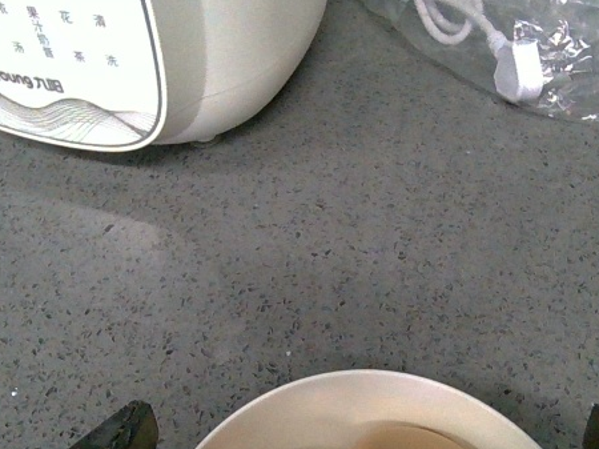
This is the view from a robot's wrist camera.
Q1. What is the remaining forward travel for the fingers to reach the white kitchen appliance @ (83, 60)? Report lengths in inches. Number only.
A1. 6.7

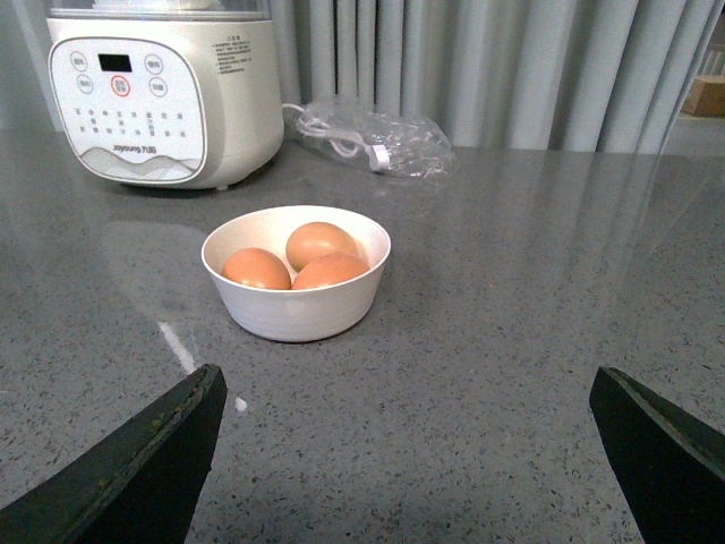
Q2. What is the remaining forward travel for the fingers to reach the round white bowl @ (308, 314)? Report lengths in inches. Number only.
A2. 5.2

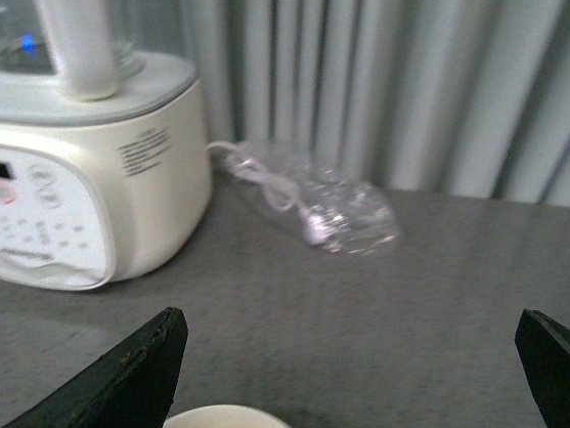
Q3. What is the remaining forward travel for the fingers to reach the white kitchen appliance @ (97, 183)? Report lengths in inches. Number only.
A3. 7.7

